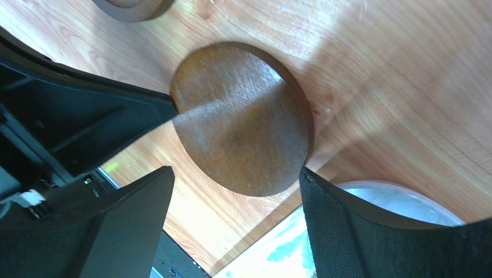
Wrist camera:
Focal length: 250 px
To remove the part of the smooth dark brown coaster at pixel (x=129, y=11) from the shot by discarding one half, right or left, which half goes?
Answer: left
Which vertical rule-of-thirds line is the smooth dark brown coaster at pixel (x=129, y=11) farther from: right or left?
Answer: right
